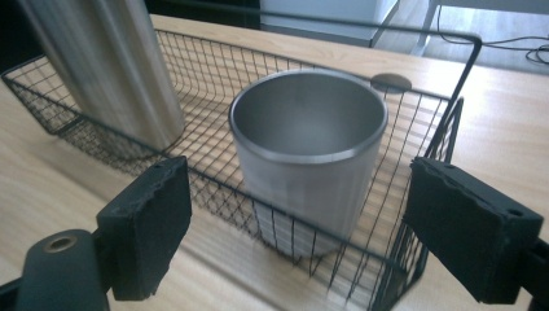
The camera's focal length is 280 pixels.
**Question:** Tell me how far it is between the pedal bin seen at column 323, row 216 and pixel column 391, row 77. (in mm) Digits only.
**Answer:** No pedal bin in this image

**Question:** Work out how far the tumbler seen at column 104, row 65 is from pixel column 425, row 43. (in mm) Digits only.
**Answer:** 1895

**Question:** please estimate depth for the steel cup seen at column 308, row 169
(in mm) Digits only.
**Answer:** 132

**Question:** please estimate depth for pixel column 220, row 205
(in mm) Digits only.
**Answer:** 242

